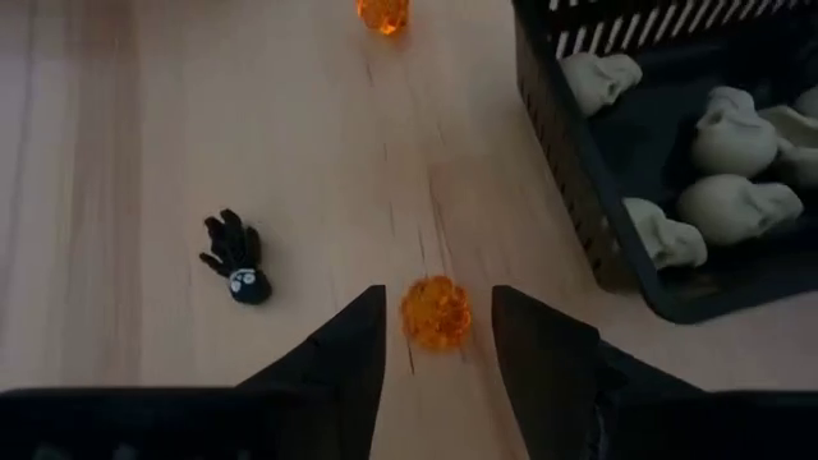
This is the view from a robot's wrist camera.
1. If every pixel's x is replaced by the image width minus x, which side of the orange ball near [436, 311] does the tiny black spider-like toy near [234, 238] land on, right or left?
right
2. Relative to the tiny black spider-like toy near [234, 238], is the camera's pointing error a leftward one?
no
3. If this photo were rotated 180 degrees, which would then sit nearer the top edge, the tiny black spider-like toy near [234, 238] or the orange ball near [436, 311]?
the orange ball
